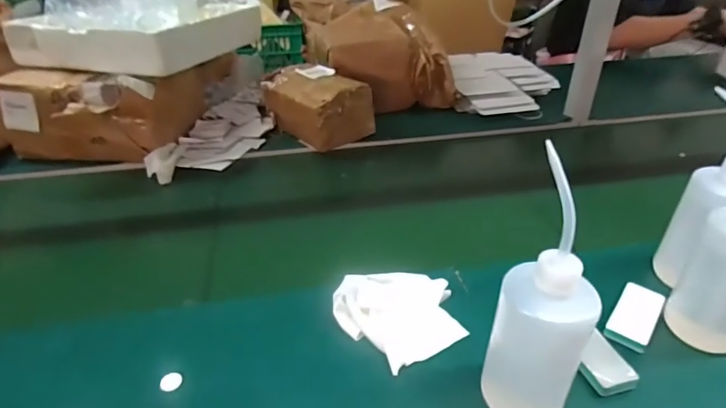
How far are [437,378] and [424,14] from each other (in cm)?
151.0

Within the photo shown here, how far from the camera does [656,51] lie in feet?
5.006

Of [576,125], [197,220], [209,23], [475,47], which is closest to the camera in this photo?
[197,220]

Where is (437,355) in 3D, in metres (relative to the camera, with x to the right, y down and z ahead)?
(0.078, 0.160, 0.489)

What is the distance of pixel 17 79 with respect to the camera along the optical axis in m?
0.795

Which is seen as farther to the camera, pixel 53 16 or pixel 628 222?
pixel 53 16

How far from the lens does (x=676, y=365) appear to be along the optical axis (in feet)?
1.566

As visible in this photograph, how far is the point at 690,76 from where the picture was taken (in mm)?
1484

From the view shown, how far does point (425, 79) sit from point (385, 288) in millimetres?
604

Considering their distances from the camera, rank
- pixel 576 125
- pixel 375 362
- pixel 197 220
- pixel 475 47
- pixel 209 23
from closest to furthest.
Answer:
pixel 375 362 < pixel 197 220 < pixel 209 23 < pixel 576 125 < pixel 475 47

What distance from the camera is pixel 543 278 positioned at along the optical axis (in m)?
0.359

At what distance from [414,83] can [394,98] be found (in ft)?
0.174

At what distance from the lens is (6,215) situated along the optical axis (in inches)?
33.89

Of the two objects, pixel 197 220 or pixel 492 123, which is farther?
pixel 492 123

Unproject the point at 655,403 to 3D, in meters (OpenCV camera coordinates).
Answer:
(0.282, 0.192, 0.445)

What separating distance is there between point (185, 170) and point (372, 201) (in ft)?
1.333

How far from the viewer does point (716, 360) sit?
48.1cm

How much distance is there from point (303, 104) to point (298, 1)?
2.745 ft

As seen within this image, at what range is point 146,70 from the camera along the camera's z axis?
802mm

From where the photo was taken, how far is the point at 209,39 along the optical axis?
0.901 meters

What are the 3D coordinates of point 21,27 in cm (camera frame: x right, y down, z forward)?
(-57.9, -30.0, 78.4)

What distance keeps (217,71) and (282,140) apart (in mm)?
285

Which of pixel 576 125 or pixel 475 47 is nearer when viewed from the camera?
pixel 576 125
